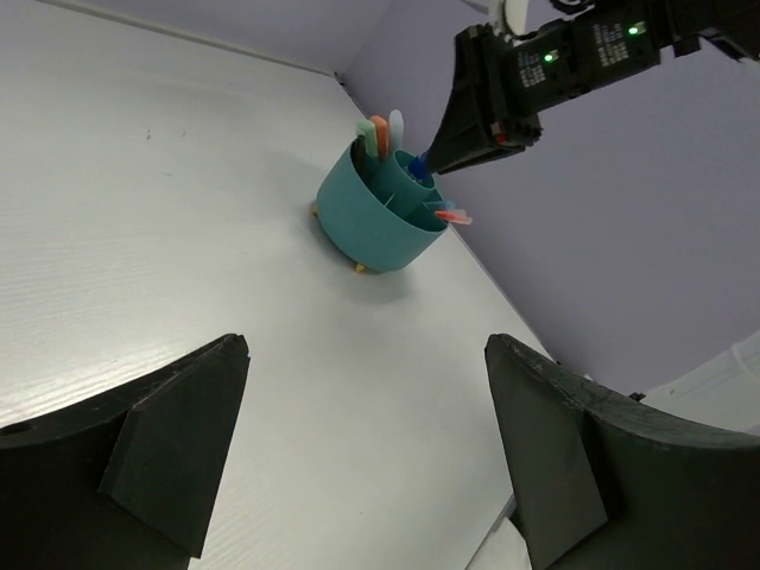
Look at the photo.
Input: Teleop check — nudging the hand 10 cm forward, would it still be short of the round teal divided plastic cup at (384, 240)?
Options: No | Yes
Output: Yes
